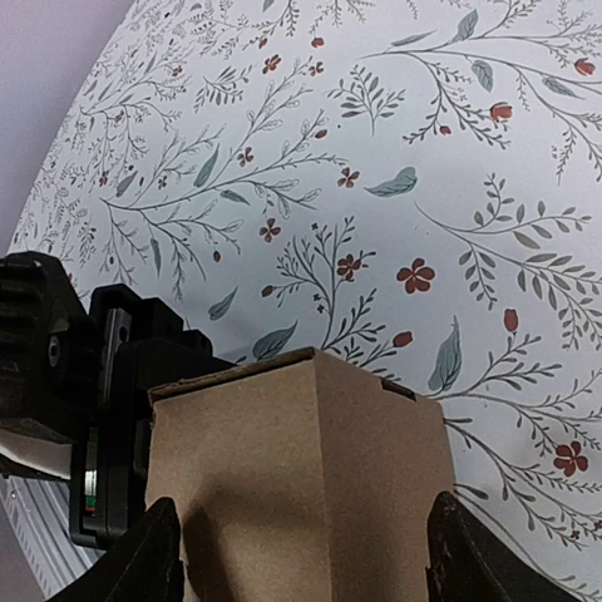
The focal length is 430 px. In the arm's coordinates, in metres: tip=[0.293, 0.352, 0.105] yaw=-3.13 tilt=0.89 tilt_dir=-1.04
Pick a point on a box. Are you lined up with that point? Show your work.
Box: at (302, 467)
Going straight down, the gripper lands at: (302, 518)
Gap right in the image ≈ 0.007 m
Gap up in the image ≈ 0.014 m
Image right, in the arm's axes = (cos(yaw), sin(yaw)) = (cos(-3.13), sin(-3.13)) = (-1.000, -0.012)
Image up, in the arm's axes = (-sin(yaw), cos(yaw)) = (0.012, -1.000)
Move = gap right · image right + gap up · image up = 0.007 · (-1.000, -0.012) + 0.014 · (0.012, -1.000) = (-0.007, -0.014) m
Target = tip + move = (0.293, 0.352) + (-0.007, -0.014) = (0.286, 0.338) m
Length of the move = √((-0.007)² + (-0.014)²) = 0.016 m
Lined up (within 0.02 m)? 0.016 < 0.02, so yes
